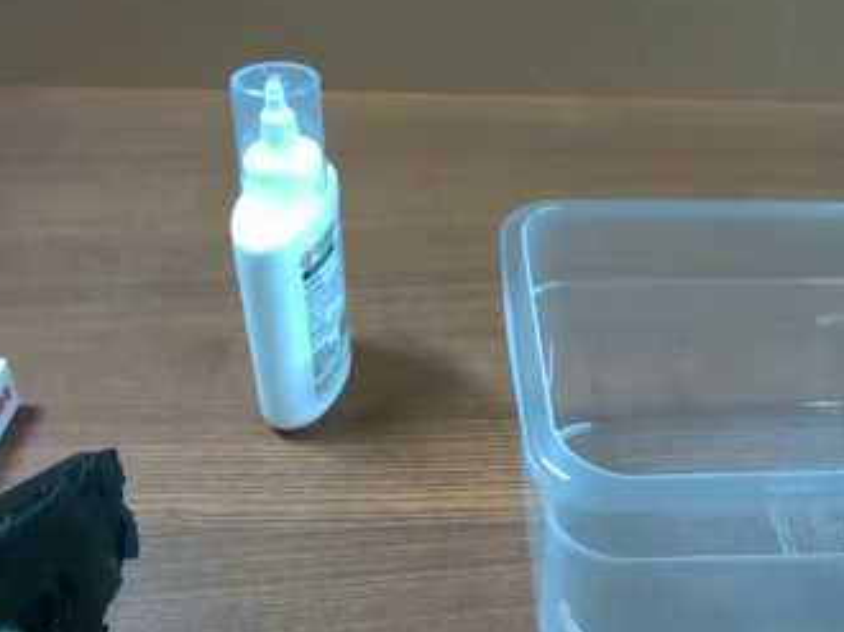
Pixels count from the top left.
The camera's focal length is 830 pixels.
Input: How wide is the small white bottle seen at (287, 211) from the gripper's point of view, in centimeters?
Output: 3.8
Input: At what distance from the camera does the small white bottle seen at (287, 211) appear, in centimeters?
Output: 28.6
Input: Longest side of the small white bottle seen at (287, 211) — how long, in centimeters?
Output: 13.9
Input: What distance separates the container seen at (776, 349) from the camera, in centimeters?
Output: 33.8
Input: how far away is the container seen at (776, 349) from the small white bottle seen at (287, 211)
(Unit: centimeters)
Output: 19.9
